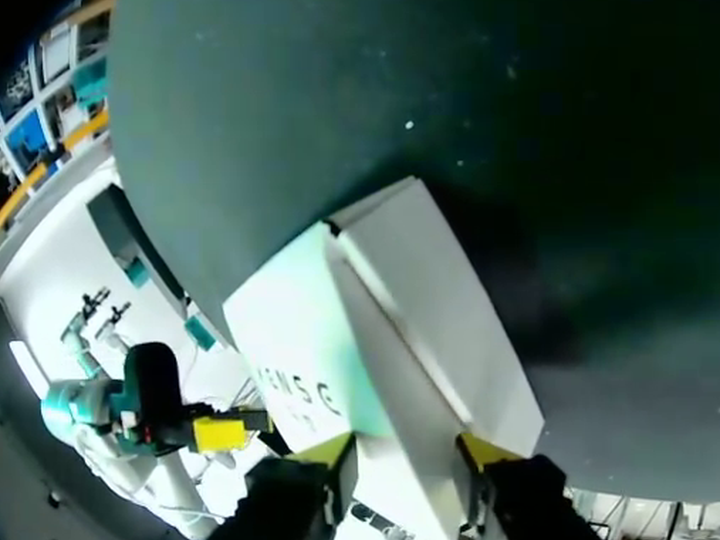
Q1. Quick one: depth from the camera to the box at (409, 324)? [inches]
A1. Estimated at 3.3 inches.

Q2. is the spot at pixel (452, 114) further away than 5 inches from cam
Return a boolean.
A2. false

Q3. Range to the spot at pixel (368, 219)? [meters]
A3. About 0.081 meters from the camera.

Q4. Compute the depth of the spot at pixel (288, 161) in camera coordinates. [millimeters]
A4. It's 130 millimeters away.

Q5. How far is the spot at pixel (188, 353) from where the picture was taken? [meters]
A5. Estimated at 2.608 meters.

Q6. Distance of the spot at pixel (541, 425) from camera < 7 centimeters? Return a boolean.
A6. false

